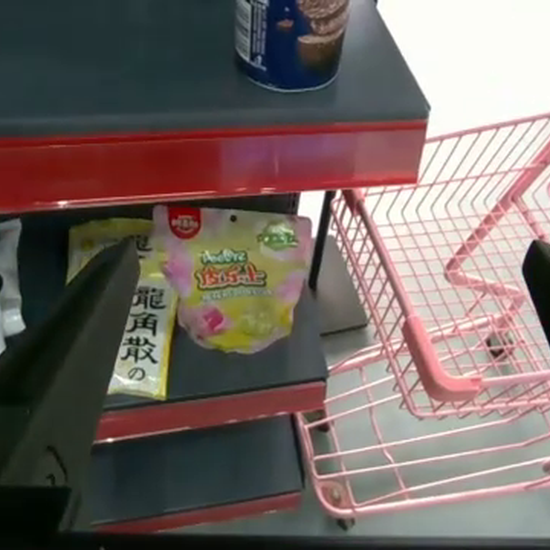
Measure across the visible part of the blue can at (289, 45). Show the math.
Real span: about 5.9 cm
Opposite edges: (236, 45), (341, 45)
Apparent span = 341 - 236 = 105 px
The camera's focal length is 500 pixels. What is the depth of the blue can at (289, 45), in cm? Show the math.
Distance = focal length * real span / apparent span = 500 * 5.9 / 105 = 28.1 cm
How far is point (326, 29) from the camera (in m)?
0.267
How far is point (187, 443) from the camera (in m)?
0.964
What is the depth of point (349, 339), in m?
1.278
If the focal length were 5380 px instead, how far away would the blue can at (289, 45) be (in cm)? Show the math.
Distance = focal length * real span / apparent span = 5380 * 5.9 / 105 = 302.3 cm
